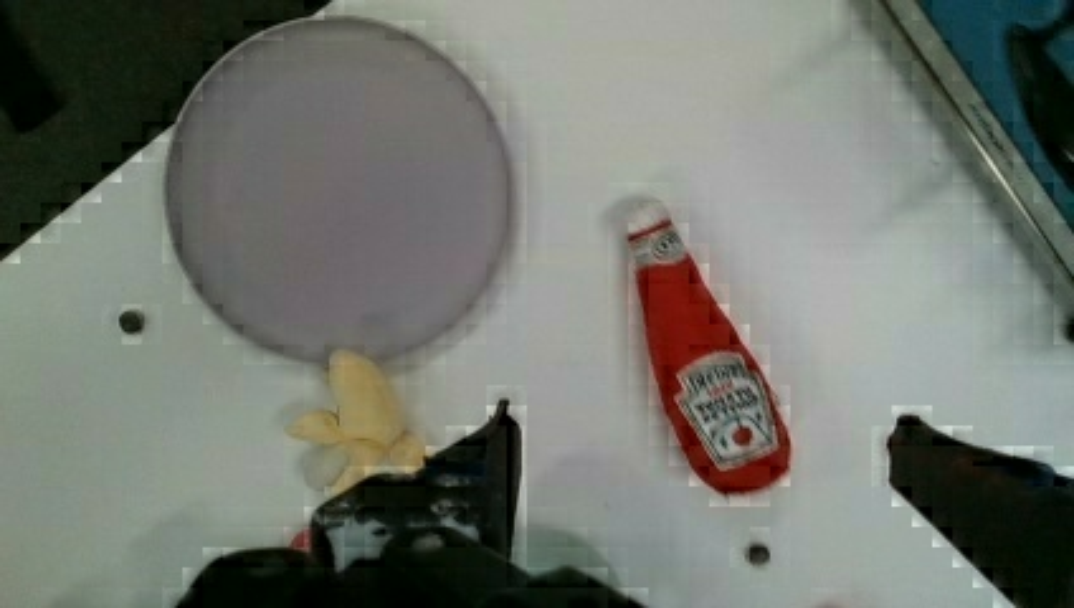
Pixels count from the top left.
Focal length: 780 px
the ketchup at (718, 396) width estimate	5.9 cm
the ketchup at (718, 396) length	19.9 cm
